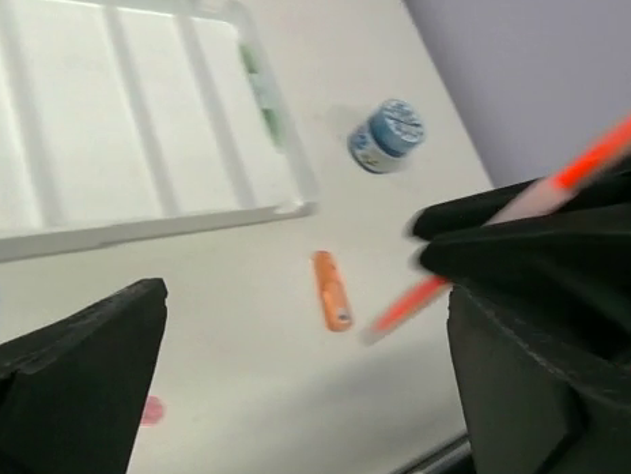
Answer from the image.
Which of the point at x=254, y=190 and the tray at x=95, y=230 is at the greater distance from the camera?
the point at x=254, y=190
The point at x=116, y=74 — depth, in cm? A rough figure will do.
52 centimetres
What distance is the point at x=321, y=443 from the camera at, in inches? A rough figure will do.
19 inches
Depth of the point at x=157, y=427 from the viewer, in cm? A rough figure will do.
41 centimetres
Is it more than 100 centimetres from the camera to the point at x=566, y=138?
nope
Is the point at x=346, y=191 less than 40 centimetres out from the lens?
nope
